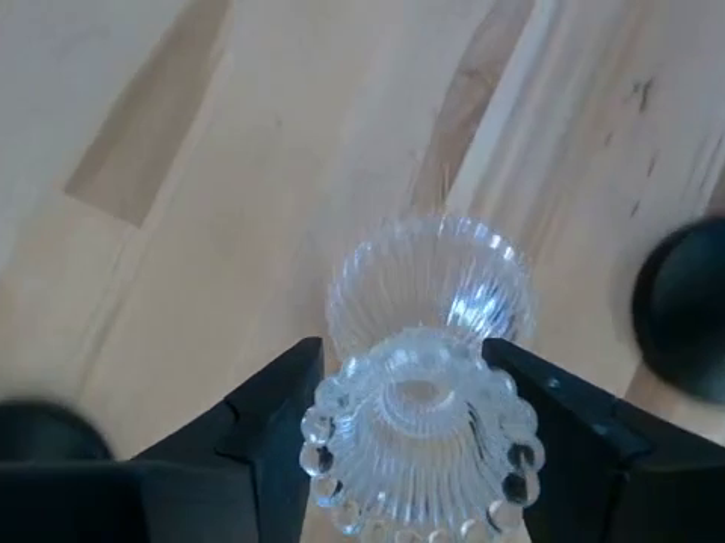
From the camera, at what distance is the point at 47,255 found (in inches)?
6.40

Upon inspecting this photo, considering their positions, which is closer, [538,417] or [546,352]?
[538,417]

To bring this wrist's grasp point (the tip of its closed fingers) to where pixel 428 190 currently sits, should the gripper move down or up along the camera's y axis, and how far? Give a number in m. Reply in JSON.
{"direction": "up", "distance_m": 0.046}

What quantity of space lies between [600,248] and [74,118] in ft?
0.61

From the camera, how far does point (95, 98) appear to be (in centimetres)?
16.4

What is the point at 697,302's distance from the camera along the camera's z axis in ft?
0.53

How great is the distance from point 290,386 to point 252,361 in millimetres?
91

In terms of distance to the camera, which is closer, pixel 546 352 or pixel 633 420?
pixel 633 420

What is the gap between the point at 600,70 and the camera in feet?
0.56

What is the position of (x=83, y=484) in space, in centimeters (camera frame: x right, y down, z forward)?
(-1.9, 1.5, 3.3)

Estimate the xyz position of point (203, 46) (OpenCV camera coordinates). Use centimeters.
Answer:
(-5.5, -7.7, 16.6)

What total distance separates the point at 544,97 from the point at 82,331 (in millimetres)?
177

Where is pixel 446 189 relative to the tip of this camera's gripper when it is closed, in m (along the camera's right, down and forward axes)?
(0.018, -0.047, 0.058)

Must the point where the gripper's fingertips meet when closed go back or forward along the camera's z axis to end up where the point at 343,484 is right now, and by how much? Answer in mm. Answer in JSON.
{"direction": "back", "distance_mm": 28}

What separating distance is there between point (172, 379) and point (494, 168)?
13.1cm

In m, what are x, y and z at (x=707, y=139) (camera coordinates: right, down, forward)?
(0.122, -0.047, 0.171)

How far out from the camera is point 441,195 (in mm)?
167

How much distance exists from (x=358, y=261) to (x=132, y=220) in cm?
7.8

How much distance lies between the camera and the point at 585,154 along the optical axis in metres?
0.17

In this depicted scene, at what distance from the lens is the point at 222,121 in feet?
0.54

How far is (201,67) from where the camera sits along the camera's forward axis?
0.544ft

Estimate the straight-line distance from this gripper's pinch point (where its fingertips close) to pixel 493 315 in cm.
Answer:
5.9

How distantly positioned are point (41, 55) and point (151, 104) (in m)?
0.04

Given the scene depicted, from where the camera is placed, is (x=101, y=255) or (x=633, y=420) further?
(x=101, y=255)

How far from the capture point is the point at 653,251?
0.555ft
